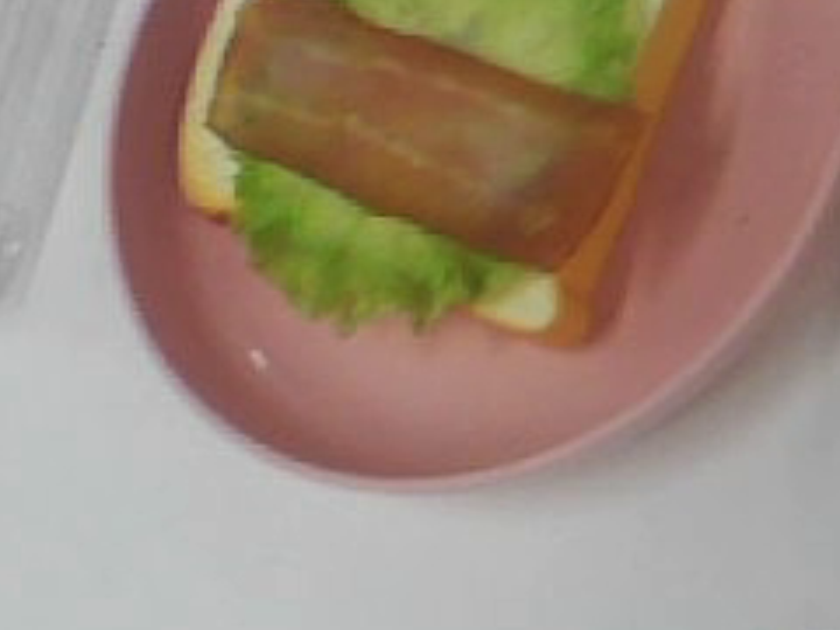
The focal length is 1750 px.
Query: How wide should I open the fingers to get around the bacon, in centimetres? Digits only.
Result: 4.3
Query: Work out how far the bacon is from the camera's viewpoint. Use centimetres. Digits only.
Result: 41.2
